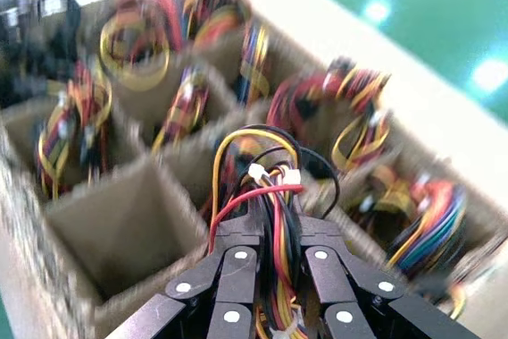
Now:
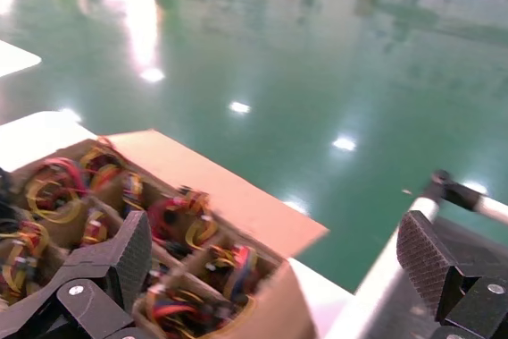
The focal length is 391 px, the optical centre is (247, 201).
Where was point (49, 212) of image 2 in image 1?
[126, 66]
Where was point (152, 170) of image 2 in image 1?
[286, 27]
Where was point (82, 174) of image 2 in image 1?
[181, 19]
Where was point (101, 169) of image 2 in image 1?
[212, 15]
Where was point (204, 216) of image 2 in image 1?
[370, 115]
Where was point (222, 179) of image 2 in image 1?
[397, 63]
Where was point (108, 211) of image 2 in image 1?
[213, 80]
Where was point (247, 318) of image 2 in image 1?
hidden
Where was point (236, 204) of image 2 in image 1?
[421, 106]
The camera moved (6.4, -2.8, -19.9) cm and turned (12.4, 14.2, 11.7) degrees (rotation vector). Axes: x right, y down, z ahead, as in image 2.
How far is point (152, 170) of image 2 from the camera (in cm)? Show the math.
Same point in image 1: (286, 27)
Lens distortion: small
Corrected for the turn = (286, 27) rotated by (-12.4, -14.2, -11.7) degrees = (163, 124)
Shift in y = 124 - 170 = -46 px
Pixels from centre = 124 - 201 = -77 px
Depth = (focal length × move down - pixels from centre × move ahead) / shift = (391 × (-2.8) - (-77) × (-19.9)) / (-46) = (-1094.8 - 1532.3) / (-46) = -2627.1 / (-46) = 57.1 cm
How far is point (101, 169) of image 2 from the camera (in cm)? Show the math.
Same point in image 1: (212, 15)
Lens distortion: small
Corrected for the turn = (212, 15) rotated by (-12.4, -14.2, -11.7) degrees = (88, 122)
Shift in y = 122 - 169 = -47 px
Pixels from centre = 122 - 201 = -79 px
Depth = (focal length × move down - pixels from centre × move ahead) / shift = (391 × (-2.8) - (-79) × (-19.9)) / (-47) = (-1094.8 - 1572.1) / (-47) = -2666.9 / (-47) = 56.7 cm
